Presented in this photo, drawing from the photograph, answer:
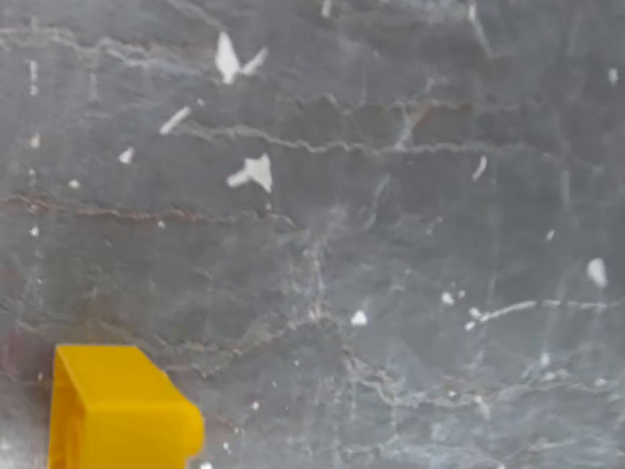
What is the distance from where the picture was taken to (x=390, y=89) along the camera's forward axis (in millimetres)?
151

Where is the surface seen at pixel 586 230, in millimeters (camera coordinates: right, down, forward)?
(70, -1, 195)

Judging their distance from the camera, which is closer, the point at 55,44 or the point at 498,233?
the point at 55,44

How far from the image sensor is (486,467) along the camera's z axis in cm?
18.9

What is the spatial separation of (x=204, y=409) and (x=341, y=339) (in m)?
0.039

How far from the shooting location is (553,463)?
203 mm

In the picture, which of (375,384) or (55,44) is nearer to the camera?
(55,44)

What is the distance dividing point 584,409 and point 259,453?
107mm

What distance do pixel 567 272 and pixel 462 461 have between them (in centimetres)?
5.7

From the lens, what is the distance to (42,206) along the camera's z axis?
0.106 m

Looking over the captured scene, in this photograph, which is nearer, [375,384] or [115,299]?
[115,299]

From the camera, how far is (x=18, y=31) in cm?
9.9

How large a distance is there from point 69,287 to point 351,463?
0.090m

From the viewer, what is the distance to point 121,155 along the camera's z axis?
4.50 inches

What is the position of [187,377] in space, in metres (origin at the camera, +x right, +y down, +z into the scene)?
(-0.029, 0.031, 0.130)

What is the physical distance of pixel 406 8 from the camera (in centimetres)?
15.0

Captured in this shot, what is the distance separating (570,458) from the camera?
0.207 metres

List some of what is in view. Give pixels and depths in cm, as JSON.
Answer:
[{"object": "orange brick", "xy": [122, 468], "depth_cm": 8.8}]
